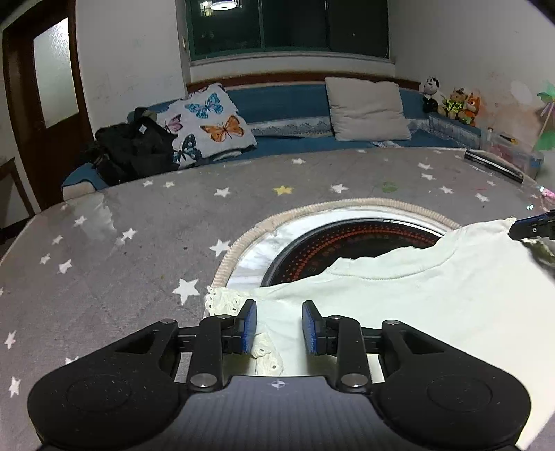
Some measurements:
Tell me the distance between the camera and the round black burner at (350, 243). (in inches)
10.0 inches
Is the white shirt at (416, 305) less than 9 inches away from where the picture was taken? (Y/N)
Y
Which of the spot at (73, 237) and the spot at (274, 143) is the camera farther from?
the spot at (274, 143)
